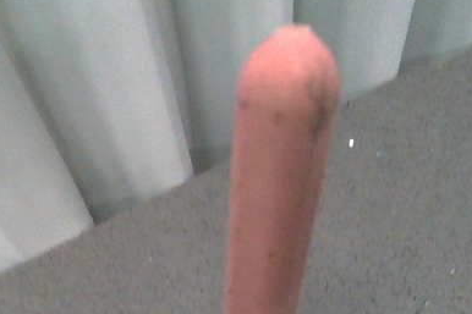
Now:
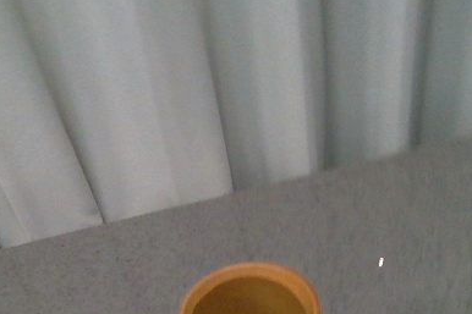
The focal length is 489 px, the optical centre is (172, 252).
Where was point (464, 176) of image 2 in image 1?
[368, 160]
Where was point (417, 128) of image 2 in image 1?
hidden
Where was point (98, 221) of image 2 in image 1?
out of view
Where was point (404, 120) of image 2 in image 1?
hidden
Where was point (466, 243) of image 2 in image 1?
[397, 269]
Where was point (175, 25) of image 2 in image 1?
out of view
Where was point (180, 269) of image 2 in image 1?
out of view
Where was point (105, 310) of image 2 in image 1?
out of view
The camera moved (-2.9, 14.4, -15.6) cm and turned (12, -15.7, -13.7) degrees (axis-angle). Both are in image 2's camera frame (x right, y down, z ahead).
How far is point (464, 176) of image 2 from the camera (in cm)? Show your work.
Same point in image 1: (368, 160)
Lens distortion: small
Corrected for the turn = (368, 160) rotated by (-12, 15.7, 13.7) degrees = (551, 331)
Disparity in y = 331 - 176 = 155 px
Pixels from centre = 331 - 252 = 79 px
Depth = (focal length * move down - pixels from centre * move ahead) / disparity = (489 * 14.4 - 79 * (-15.6)) / 155 = (7041.6 - (-1232.4)) / 155 = 8274 / 155 = 53.4 cm
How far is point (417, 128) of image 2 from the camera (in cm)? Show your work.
Same point in image 1: hidden, so can't triangulate
Depth by eye ~ 63.8 cm
